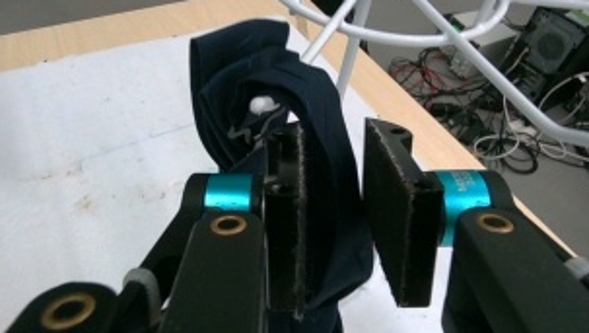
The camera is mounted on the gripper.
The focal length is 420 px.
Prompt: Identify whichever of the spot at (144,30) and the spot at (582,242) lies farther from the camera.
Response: The spot at (582,242) is further.

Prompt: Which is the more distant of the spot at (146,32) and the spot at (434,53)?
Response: The spot at (434,53), by depth.

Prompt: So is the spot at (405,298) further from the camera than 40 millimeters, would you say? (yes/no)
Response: Yes.

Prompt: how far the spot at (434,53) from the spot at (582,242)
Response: They're about 860 millimeters apart.

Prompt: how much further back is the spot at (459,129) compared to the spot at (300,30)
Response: 906 millimeters more distance.

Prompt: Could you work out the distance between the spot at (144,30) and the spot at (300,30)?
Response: roughly 180 millimeters

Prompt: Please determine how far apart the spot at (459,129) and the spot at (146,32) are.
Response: My estimate is 1164 millimeters.

